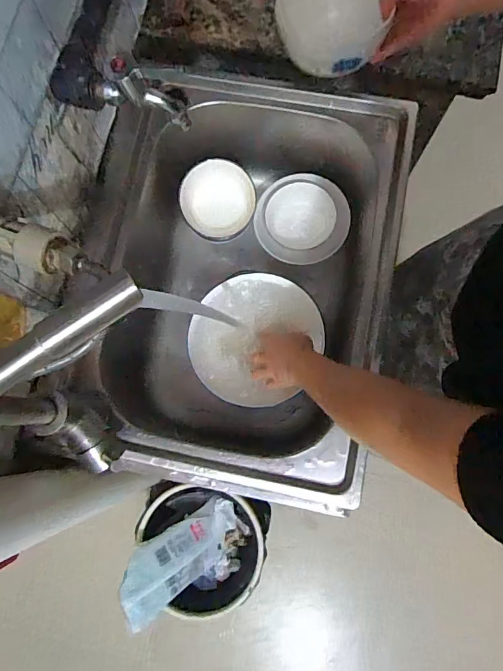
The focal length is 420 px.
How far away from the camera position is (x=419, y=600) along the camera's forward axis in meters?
1.053

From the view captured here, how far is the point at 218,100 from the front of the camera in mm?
589

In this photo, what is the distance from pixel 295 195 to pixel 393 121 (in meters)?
0.172

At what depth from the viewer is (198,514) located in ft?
2.961

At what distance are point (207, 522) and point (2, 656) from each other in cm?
93.7

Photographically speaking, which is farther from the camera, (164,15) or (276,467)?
(164,15)

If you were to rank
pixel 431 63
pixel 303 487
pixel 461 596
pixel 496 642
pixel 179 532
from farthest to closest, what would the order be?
pixel 461 596
pixel 496 642
pixel 179 532
pixel 431 63
pixel 303 487

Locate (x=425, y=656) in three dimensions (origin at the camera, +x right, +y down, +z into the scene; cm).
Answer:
(39.7, 73.0, 96.7)

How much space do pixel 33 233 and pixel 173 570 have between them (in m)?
0.717

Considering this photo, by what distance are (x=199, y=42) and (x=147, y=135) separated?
6.10 inches

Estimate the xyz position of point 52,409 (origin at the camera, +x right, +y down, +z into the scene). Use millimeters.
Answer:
(-187, 69, 398)

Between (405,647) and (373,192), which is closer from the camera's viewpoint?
(373,192)

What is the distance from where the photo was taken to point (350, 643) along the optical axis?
1016 mm

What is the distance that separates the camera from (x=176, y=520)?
0.881m

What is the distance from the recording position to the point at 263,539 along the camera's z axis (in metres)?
0.880

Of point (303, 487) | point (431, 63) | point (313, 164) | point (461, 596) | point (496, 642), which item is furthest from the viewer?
point (461, 596)

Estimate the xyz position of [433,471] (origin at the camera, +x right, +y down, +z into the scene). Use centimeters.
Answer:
(12.5, 9.4, 29.2)

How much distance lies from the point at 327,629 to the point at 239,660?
22.6 centimetres

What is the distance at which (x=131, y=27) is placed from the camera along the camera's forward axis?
1.916 feet

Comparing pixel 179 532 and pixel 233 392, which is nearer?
pixel 233 392

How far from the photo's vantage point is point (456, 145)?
30.51 inches

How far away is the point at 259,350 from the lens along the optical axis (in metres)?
0.612

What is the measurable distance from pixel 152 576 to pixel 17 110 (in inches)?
30.45
